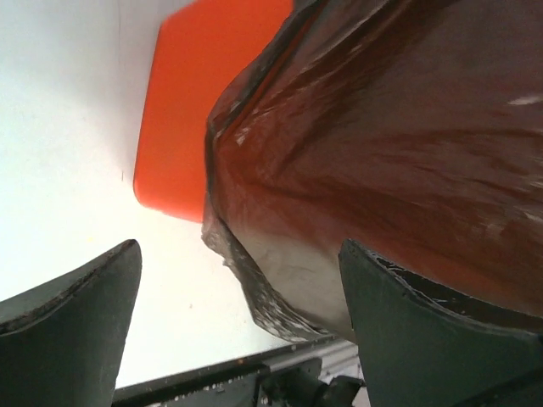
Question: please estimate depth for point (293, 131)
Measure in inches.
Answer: approx. 8.1 in

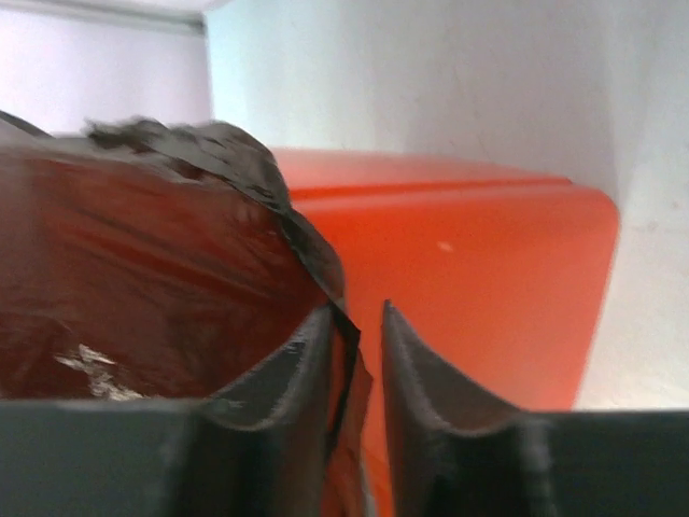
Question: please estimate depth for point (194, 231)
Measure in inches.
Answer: approx. 6.1 in

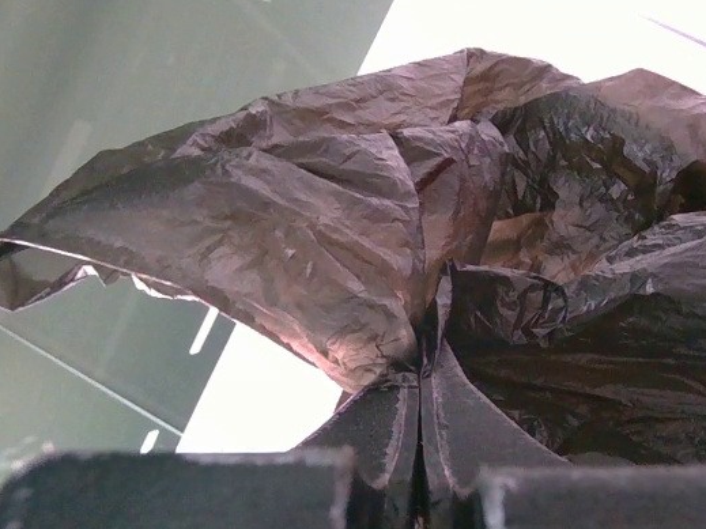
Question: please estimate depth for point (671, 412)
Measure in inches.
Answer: approx. 6.5 in

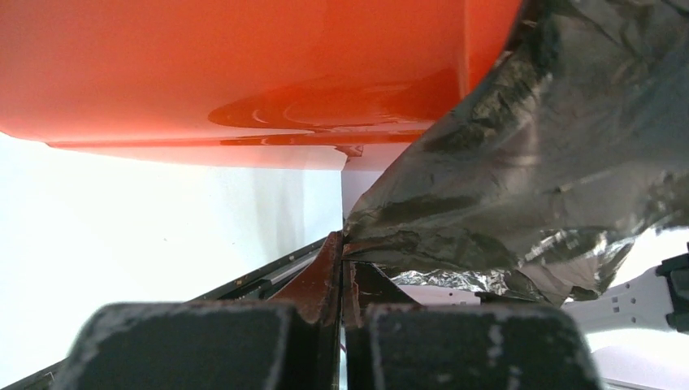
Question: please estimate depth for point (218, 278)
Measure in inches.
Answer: approx. 19.6 in

